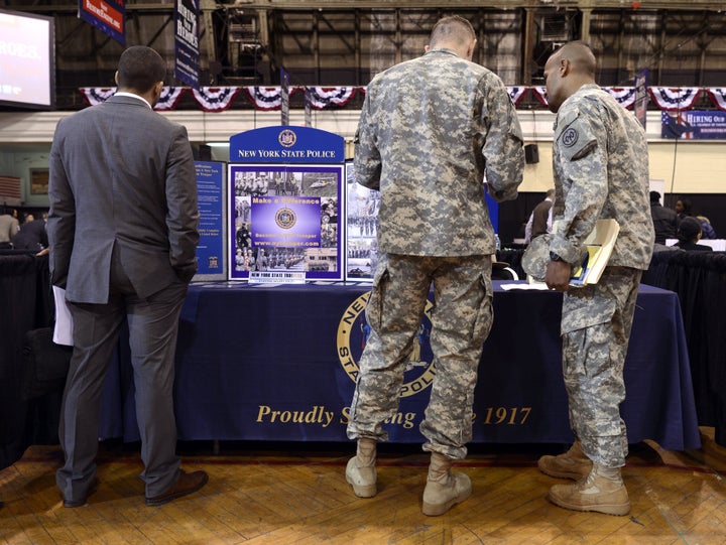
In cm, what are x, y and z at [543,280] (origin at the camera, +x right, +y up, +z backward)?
(68, -3, -205)

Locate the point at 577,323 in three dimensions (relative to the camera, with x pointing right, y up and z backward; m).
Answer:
(0.77, -0.19, -1.95)

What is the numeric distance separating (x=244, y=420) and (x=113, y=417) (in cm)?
56

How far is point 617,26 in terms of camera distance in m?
13.4

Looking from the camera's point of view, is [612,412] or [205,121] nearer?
[612,412]

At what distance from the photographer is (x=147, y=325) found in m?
1.93

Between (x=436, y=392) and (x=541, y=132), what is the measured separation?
1148 centimetres

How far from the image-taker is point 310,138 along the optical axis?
2.62 metres

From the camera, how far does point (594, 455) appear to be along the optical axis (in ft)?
6.44

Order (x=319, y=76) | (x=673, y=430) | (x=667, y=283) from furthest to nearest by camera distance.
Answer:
(x=319, y=76), (x=667, y=283), (x=673, y=430)

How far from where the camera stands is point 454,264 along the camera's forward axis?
1.88 meters

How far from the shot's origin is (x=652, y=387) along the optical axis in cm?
230

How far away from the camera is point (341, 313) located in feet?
7.62

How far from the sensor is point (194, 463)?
2.37 meters

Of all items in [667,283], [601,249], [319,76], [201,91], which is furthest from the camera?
[319,76]

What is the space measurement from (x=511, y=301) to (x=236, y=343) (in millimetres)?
1189

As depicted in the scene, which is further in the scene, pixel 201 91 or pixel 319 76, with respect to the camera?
pixel 319 76

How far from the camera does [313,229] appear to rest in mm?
2539

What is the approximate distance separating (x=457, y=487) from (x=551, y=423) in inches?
23.1

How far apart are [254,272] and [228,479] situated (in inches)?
35.9

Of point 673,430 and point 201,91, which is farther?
point 201,91

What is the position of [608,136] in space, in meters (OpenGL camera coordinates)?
(0.84, 0.47, -1.86)

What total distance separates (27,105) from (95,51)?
4.17 meters
